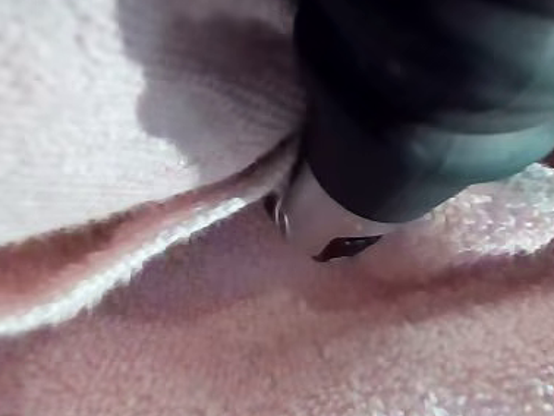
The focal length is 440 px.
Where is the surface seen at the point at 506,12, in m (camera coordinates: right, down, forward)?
(0.028, -0.024, 0.049)

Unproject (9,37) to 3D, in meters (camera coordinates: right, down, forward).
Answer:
(-0.047, -0.030, 0.079)

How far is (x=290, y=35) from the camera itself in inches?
3.20

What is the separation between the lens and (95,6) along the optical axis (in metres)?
0.08

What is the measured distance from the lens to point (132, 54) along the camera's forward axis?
8.4cm

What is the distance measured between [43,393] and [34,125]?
5.5 centimetres

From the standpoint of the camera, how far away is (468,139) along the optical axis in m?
0.07

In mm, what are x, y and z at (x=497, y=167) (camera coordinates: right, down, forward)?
(36, -6, 69)

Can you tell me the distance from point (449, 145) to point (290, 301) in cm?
5.5

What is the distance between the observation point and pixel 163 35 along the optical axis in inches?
3.28

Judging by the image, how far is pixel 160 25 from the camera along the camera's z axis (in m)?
0.08

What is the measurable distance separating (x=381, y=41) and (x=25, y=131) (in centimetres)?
7.1

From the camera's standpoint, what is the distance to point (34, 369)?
10.1 centimetres

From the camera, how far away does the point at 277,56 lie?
83 millimetres

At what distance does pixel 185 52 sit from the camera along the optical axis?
85 millimetres
